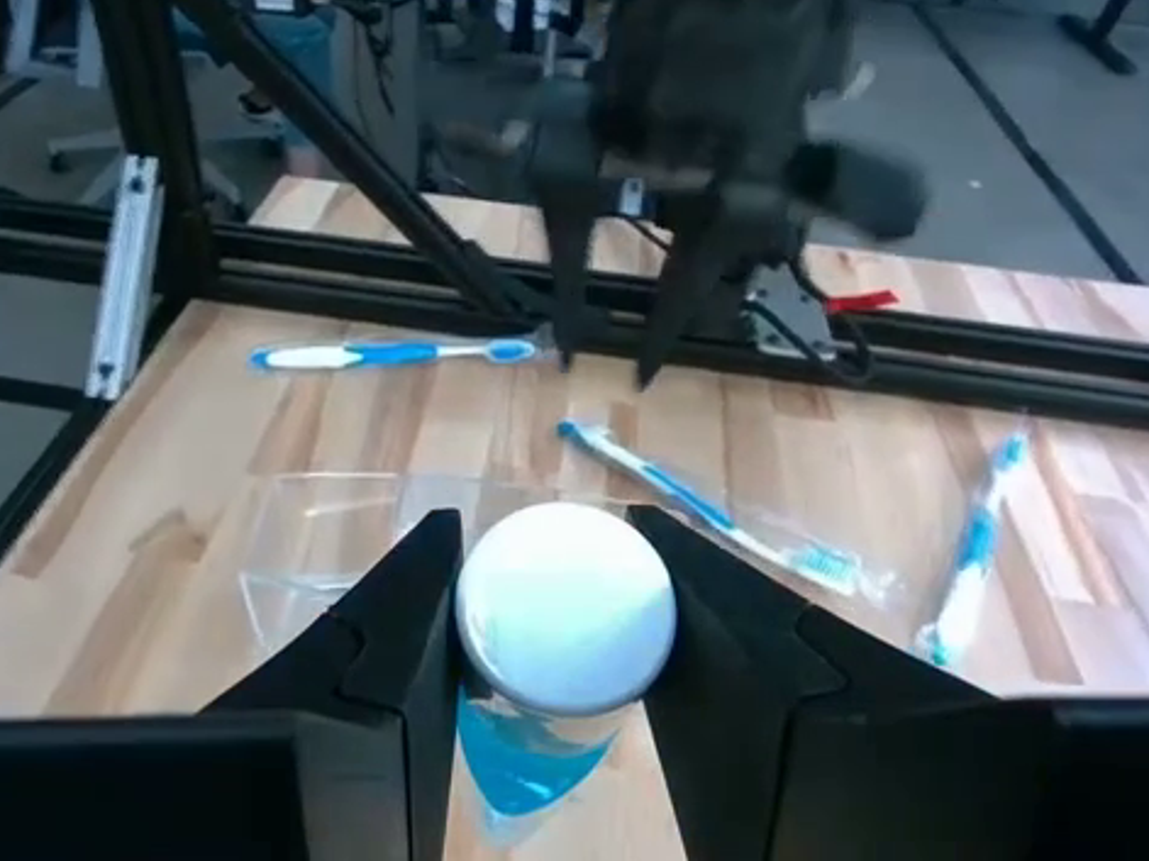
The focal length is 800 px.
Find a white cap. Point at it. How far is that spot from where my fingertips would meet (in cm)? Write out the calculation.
Where the fingertips would meet: at (558, 553), depth ≈ 10.9 cm
White cap: at (564, 606), depth ≈ 8.0 cm
Ahead = object depth − fingertip depth = 8.0 − 10.9 = -2.9 cm
Right of the fingertips ≈ -0.2 cm
Down from the fingertips ≈ 0.0 cm
Total distance = √(ahead² + right² + down²) = √((-2.9)² + (-0.2)² + 0.0²) = 2.9 cm
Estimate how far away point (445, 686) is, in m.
0.081
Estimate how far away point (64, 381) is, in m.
1.682
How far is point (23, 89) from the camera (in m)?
2.713
